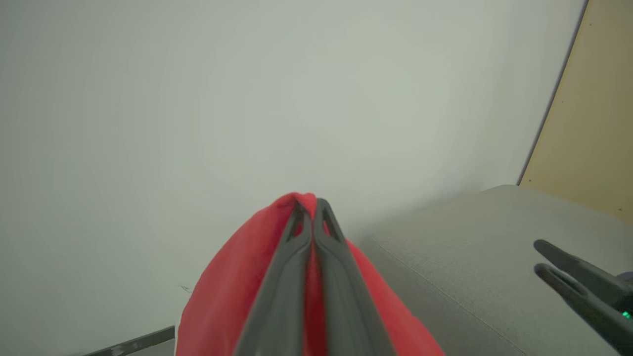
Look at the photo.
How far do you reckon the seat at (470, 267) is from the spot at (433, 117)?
Roughly 63.2 centimetres in a straight line.
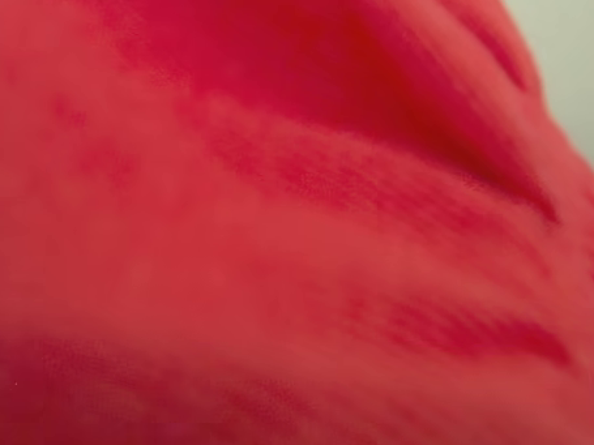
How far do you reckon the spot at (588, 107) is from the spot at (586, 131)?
Roughly 4.2 centimetres in a straight line.
